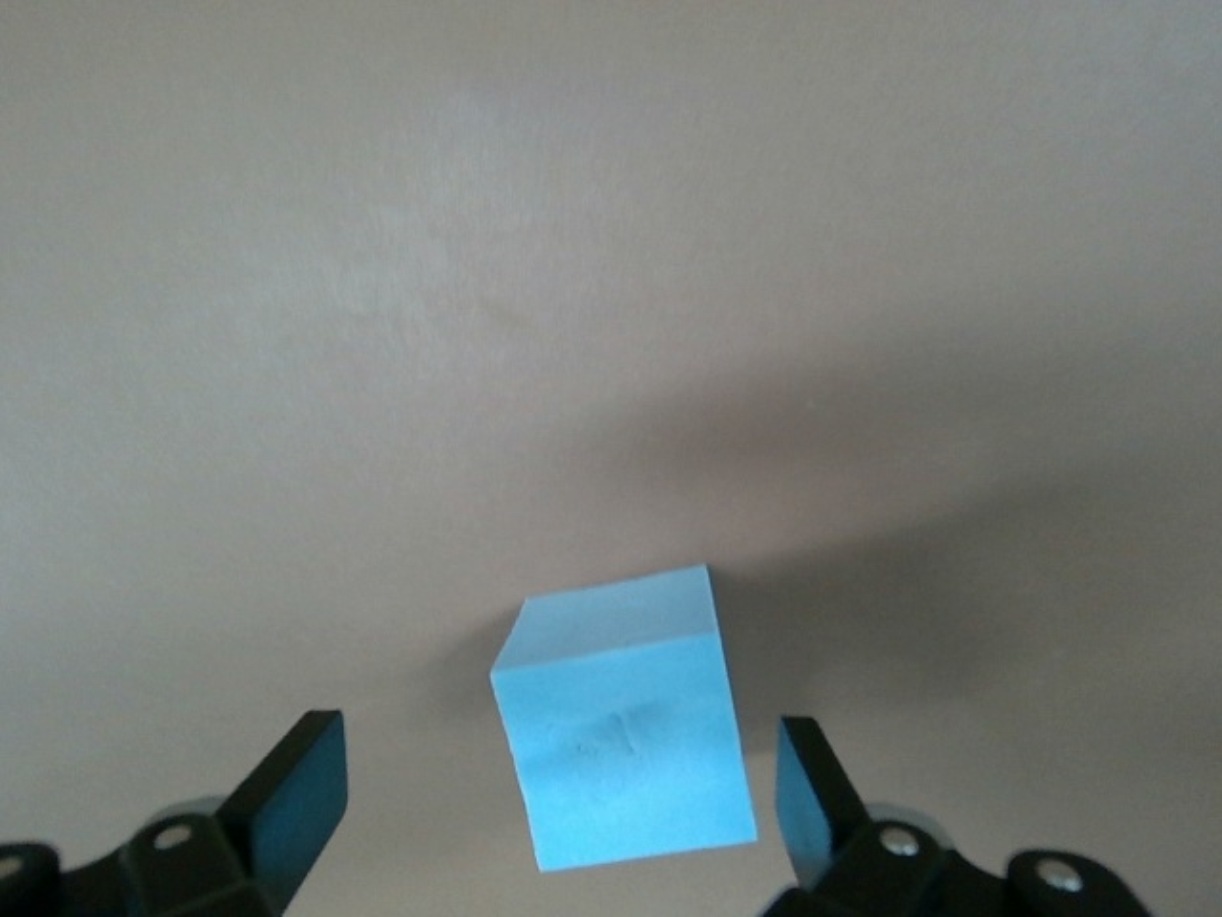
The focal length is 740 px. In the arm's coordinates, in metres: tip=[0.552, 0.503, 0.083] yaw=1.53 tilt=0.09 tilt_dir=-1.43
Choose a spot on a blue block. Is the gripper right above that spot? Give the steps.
Blue block: at (623, 740)
Going straight down, the gripper lands at: (576, 696)
Error right in the image ≈ 0.011 m
Error up in the image ≈ -0.012 m
Image right, in the arm's axes = (cos(yaw), sin(yaw)) = (cos(1.53), sin(1.53)) = (0.041, 0.999)
Image up, in the arm's axes = (-sin(yaw), cos(yaw)) = (-0.999, 0.041)
Move = error right × image right + error up × image up = 0.011 × (0.041, 0.999) + (-0.012) × (-0.999, 0.041) = (0.012, 0.010) m
New position = tip + move = (0.552, 0.503) + (0.012, 0.010) = (0.564, 0.513) m
Distance to move = √(0.012² + 0.010²) = 0.016 m
Lined up (within 0.02 m)? 0.016 < 0.02, so yes
